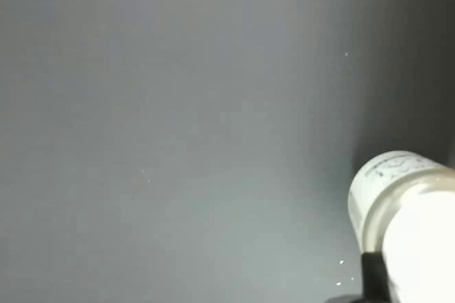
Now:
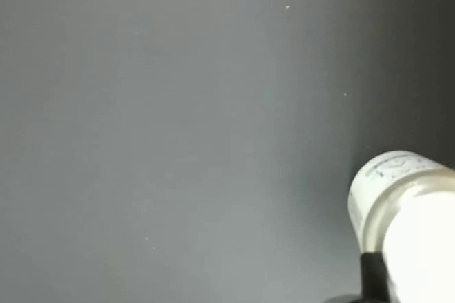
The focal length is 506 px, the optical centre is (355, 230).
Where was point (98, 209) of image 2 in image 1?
[98, 136]
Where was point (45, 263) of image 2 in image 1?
[42, 183]
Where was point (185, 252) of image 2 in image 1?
[178, 187]
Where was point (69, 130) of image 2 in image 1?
[78, 56]
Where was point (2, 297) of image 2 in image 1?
out of view
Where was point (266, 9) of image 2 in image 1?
out of view
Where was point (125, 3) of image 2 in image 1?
out of view
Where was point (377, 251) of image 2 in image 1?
on the gripper
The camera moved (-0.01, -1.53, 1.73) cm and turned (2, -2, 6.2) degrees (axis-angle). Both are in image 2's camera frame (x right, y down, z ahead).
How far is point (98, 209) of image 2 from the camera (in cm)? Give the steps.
Same point in image 1: (98, 136)
Lens distortion: small
Without the rotation = (98, 136) rotated by (-2, 2, -6.2) degrees = (114, 182)
Disparity in y = 182 − 209 = -27 px
Pixels from centre = 182 − 230 = -48 px
Depth = (focal length × move down − pixels from centre × move ahead) / disparity = (506 × (-1.53) − (-48) × 1.73) / (-27) = (-774.18 − (-83.04)) / (-27) = -691.14 / (-27) = 25.6 cm
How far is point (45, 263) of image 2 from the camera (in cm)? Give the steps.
Same point in image 1: (42, 183)
Lens distortion: small
Without the rotation = (42, 183) rotated by (-2, 2, -6.2) degrees = (64, 234)
Disparity in y = 234 − 263 = -29 px
Pixels from centre = 234 − 230 = 4 px
Depth = (focal length × move down − pixels from centre × move ahead) / disparity = (506 × (-1.53) − 4 × 1.73) / (-29) = (-774.18 − 6.92) / (-29) = -781.1 / (-29) = 26.9 cm
